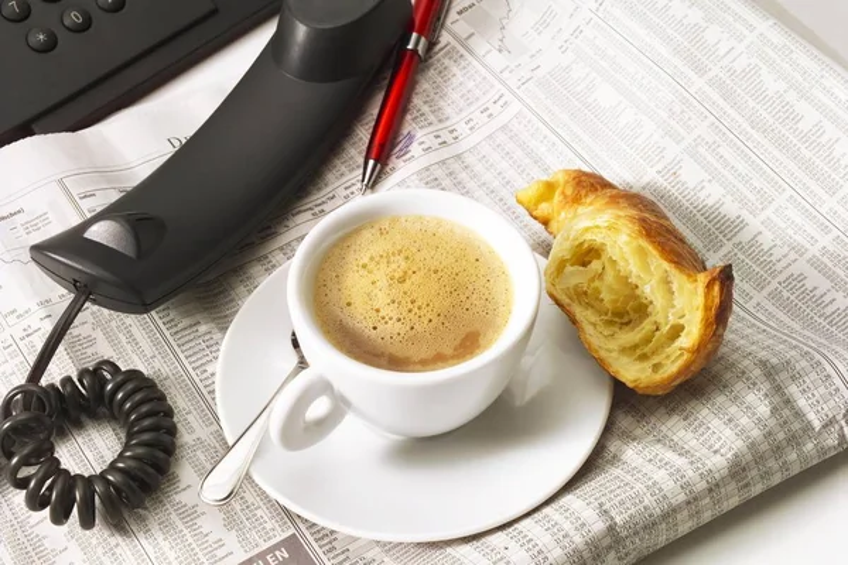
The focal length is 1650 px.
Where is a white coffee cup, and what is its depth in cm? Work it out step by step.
Location: (395, 387)
Endpoints: (281, 447), (510, 226)
Span in pixels = sqrt((510 - 281)^2 + (447 - 226)^2) = 318 px
True span ≈ 11.0 cm
Distance = focal length * true span / span in pixels = 1650 * 11.0 / 318 = 57.1 cm
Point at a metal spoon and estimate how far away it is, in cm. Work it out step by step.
Location: (243, 447)
Endpoints: (208, 503), (301, 352)
Span in pixels = sqrt((301 - 208)^2 + (503 - 352)^2) = 177 px
True span ≈ 6.3 cm
Distance = focal length * true span / span in pixels = 1650 * 6.3 / 177 = 58.7 cm
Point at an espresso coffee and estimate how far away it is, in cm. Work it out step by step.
Location: (411, 294)
Endpoints: (315, 293), (510, 294)
Span in pixels = sqrt((510 - 315)^2 + (294 - 293)^2) = 195 px
True span ≈ 6.9 cm
Distance = focal length * true span / span in pixels = 1650 * 6.9 / 195 = 58.4 cm
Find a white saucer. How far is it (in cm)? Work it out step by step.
Location: (421, 466)
Endpoints: (224, 427), (591, 447)
Span in pixels = sqrt((591 - 224)^2 + (447 - 427)^2) = 368 px
True span ≈ 13.2 cm
Distance = focal length * true span / span in pixels = 1650 * 13.2 / 368 = 59.2 cm
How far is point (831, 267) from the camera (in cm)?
65.6
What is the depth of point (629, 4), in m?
0.735
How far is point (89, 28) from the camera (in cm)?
71.9
